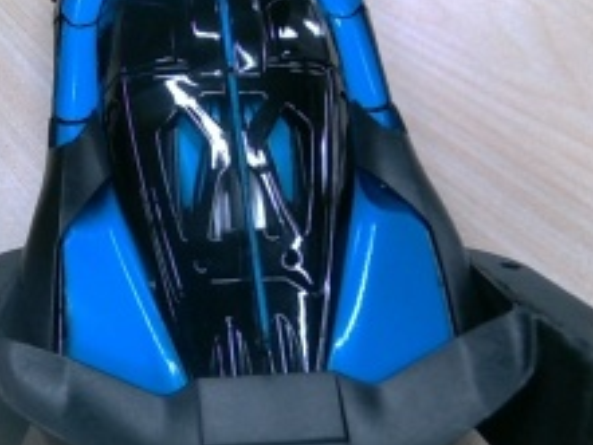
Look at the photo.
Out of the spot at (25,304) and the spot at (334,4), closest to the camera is the spot at (25,304).
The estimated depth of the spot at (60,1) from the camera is 4.7 inches.
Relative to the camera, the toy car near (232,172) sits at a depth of 3.5 inches.
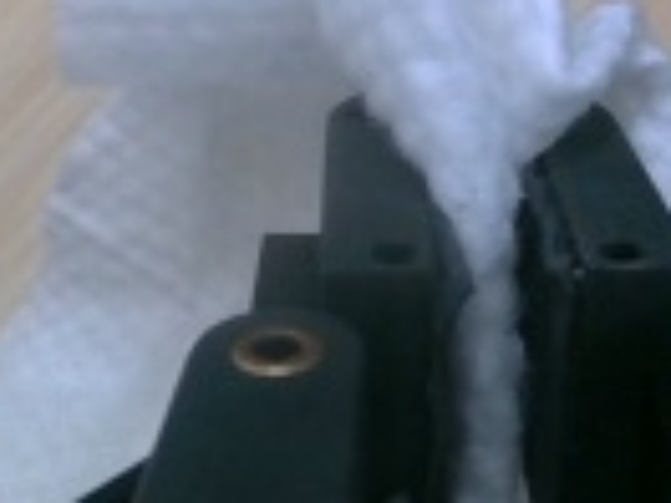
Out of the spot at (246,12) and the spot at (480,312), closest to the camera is the spot at (480,312).
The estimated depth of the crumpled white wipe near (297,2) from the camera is 4.3 inches.
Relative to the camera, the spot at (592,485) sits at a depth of 3.2 inches.
